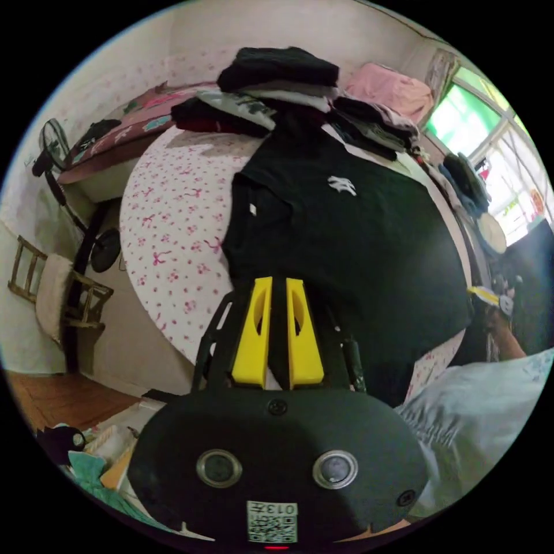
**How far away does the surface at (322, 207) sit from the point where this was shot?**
0.314 m.

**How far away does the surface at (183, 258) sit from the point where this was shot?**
0.236 m.

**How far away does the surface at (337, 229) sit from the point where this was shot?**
0.301 m.

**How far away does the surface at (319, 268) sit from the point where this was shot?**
0.268 m.

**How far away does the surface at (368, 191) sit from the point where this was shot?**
0.372 m.

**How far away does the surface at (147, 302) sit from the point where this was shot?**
0.205 m.

